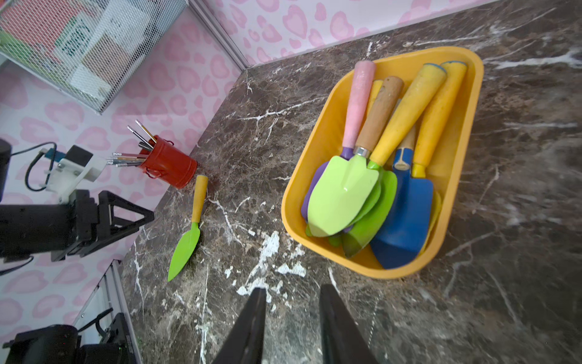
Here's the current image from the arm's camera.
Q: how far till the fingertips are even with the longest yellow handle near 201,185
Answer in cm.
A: 34.3
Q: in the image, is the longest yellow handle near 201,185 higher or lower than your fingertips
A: higher
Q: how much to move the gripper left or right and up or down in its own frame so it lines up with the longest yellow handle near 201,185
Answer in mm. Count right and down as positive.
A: -200, 121
